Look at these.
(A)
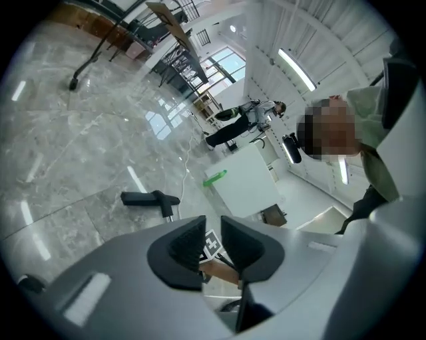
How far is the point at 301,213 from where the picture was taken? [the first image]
Maybe 259.2 centimeters.
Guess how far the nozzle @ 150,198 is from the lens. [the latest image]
32.6 centimeters from the camera.
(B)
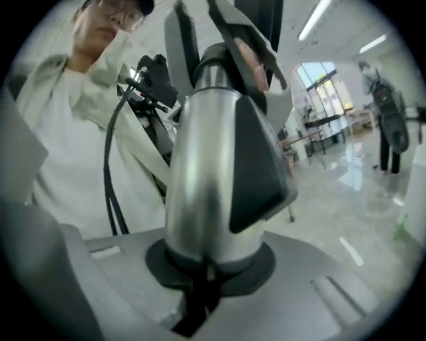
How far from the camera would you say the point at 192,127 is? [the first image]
Around 152.1 centimeters.
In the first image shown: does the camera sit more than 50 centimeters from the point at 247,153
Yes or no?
yes
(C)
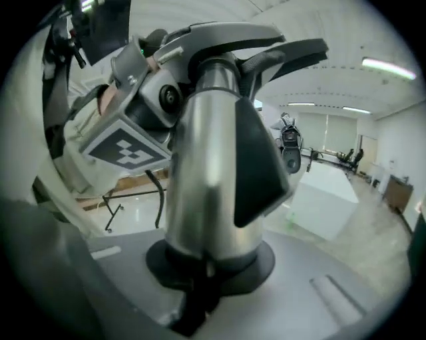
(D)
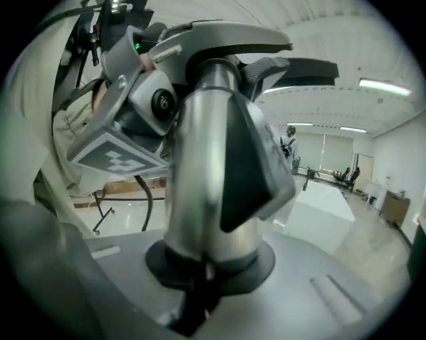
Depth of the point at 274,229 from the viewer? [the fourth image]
110.4 centimeters from the camera.
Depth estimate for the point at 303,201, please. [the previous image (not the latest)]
Its depth is about 83.9 centimeters.
